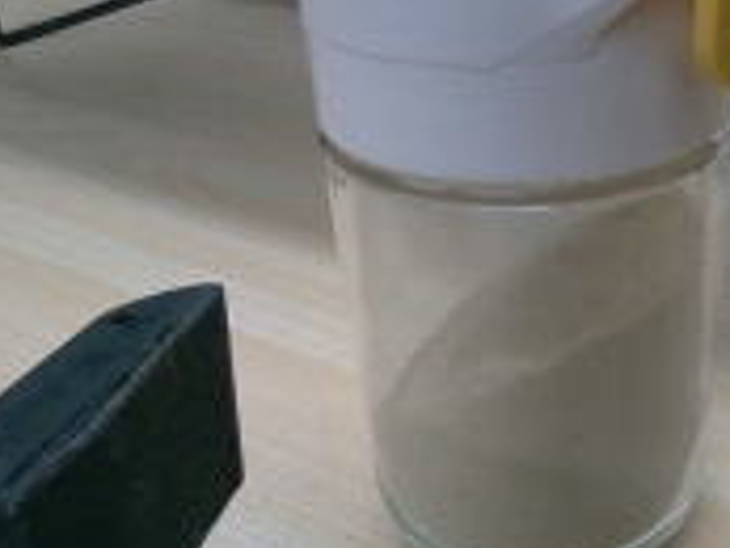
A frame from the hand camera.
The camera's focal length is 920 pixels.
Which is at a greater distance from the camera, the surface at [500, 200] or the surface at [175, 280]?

surface at [175, 280]

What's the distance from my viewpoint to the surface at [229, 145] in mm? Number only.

451

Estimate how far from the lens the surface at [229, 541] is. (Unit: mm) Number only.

239

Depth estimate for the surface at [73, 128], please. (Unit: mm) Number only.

487

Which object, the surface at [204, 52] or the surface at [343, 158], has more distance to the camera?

surface at [204, 52]

